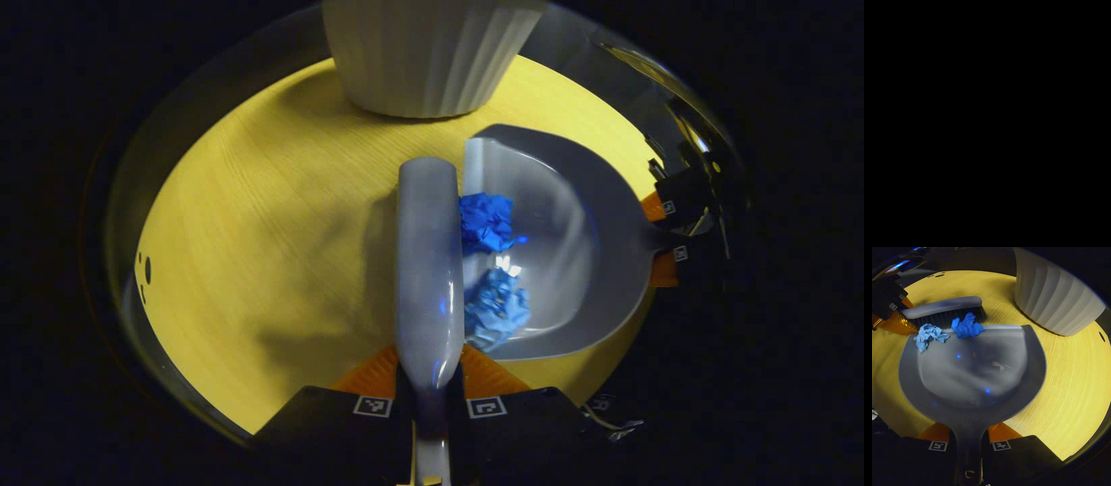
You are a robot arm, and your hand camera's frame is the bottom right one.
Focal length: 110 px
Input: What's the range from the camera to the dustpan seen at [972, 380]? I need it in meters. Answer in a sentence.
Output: The dustpan seen at [972, 380] lies at roughly 0.14m from the camera.
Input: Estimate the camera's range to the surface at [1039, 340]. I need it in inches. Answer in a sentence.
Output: The distance between the lens and the surface at [1039, 340] is 6in.
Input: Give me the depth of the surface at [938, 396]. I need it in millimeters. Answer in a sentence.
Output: The depth of the surface at [938, 396] is 131mm.
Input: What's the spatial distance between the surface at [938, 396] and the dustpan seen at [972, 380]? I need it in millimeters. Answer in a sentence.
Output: As the crow flies, the surface at [938, 396] to the dustpan seen at [972, 380] is 55mm.
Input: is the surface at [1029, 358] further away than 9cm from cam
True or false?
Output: true
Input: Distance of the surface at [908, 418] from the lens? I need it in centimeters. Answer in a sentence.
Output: The surface at [908, 418] is at a depth of 12cm.
